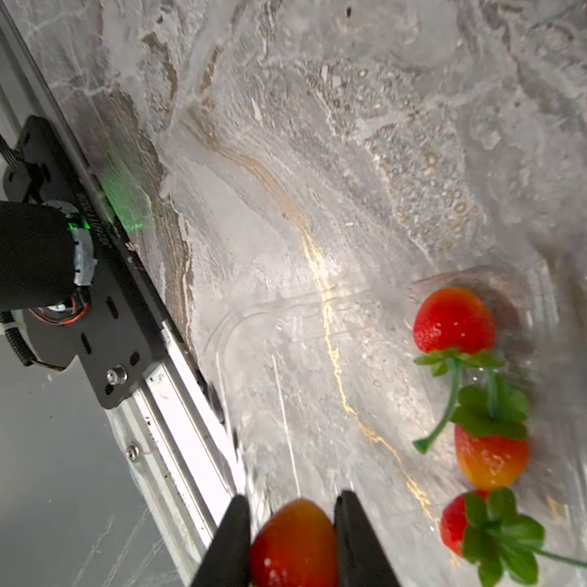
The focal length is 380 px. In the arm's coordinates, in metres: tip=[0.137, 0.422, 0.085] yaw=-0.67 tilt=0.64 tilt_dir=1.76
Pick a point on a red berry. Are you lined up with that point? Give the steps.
Red berry: at (455, 325)
Going straight down, the gripper lands at: (392, 418)
Error right in the picture ≈ 0.027 m
Error up in the picture ≈ 0.042 m
Picture right, in the arm's axes = (cos(yaw), sin(yaw)) = (cos(-0.67), sin(-0.67)) = (0.784, -0.621)
Picture up, in the arm's axes = (-sin(yaw), cos(yaw)) = (0.621, 0.784)
Move = error right × picture right + error up × picture up = 0.027 × (0.784, -0.621) + 0.042 × (0.621, 0.784) = (0.047, 0.016) m
Target = tip + move = (0.137, 0.422) + (0.047, 0.016) = (0.184, 0.438) m
Length of the move = √(0.047² + 0.016²) = 0.050 m
Lined up (within 0.02 m)? 0.050 ≥ 0.02, so no
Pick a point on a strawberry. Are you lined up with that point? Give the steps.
Strawberry: at (293, 551)
Going straight down, the gripper lands at: (392, 418)
Error right in the picture ≈ 0.008 m (as if seen from straight overhead; perspective puts the point's pixel left of the landing spot)
Error up in the picture ≈ 0.008 m (as if seen from straight overhead; perspective puts the point's pixel below the landing spot)
Picture right, in the arm's axes = (cos(yaw), sin(yaw)) = (cos(-0.67), sin(-0.67)) = (0.784, -0.621)
Picture up, in the arm's axes = (-sin(yaw), cos(yaw)) = (0.621, 0.784)
Move = error right × picture right + error up × picture up = 0.008 × (0.784, -0.621) + 0.008 × (0.621, 0.784) = (0.011, 0.001) m
Target = tip + move = (0.137, 0.422) + (0.011, 0.001) = (0.148, 0.423) m
Length of the move = √(0.011² + 0.001²) = 0.011 m
Lined up (within 0.02 m)? 0.011 < 0.02, so yes
